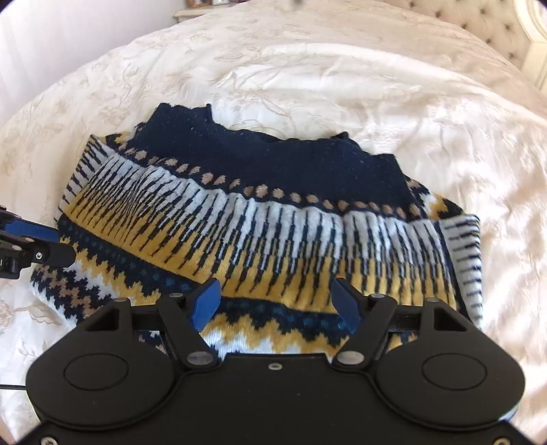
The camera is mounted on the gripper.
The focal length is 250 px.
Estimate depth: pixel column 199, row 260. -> Approx. 19.1 cm
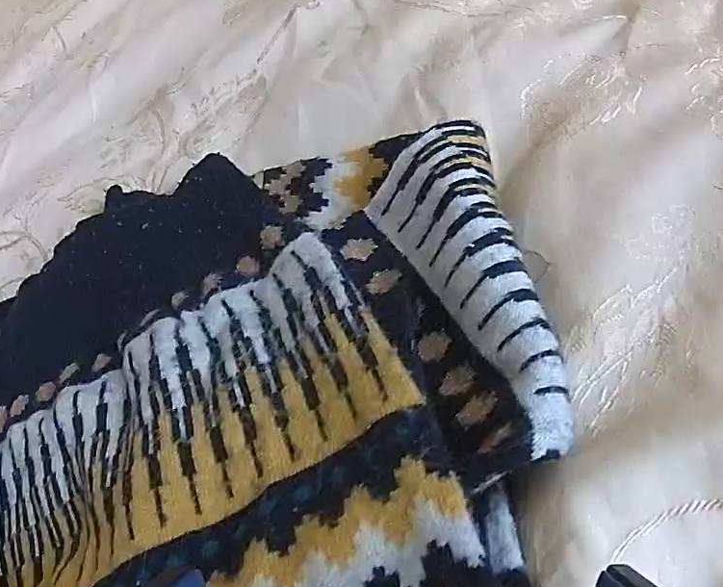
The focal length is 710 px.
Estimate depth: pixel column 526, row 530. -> Approx. 17.7 cm
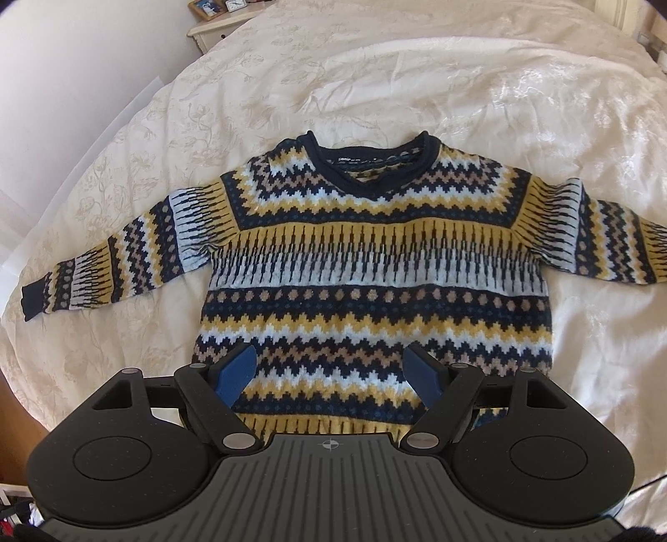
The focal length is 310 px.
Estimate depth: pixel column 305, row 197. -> Approx. 39.8 cm
